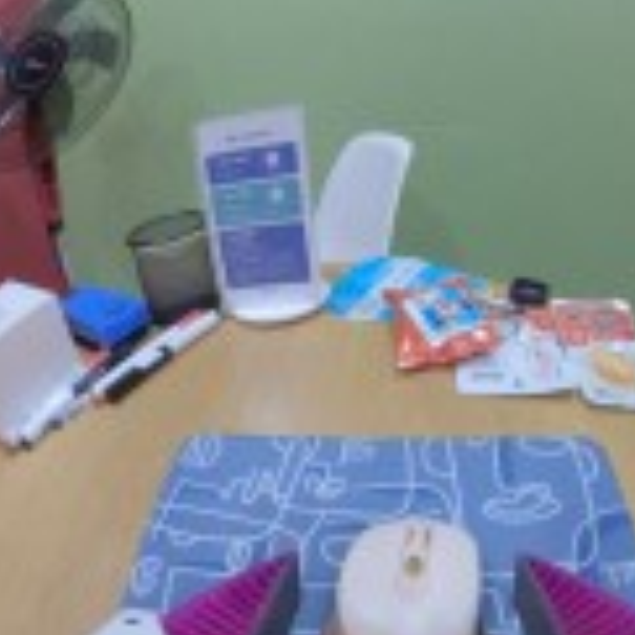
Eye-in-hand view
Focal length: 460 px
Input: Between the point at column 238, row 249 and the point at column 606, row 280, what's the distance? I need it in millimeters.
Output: around 1129 millimeters
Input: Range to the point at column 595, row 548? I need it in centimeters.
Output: around 20.0 centimeters
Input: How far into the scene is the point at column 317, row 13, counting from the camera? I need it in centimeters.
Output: around 95.2 centimeters
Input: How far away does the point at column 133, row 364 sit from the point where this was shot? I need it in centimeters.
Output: around 39.4 centimeters
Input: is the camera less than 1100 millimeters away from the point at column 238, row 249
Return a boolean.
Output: true
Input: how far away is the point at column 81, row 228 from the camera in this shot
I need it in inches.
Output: around 54.7 inches
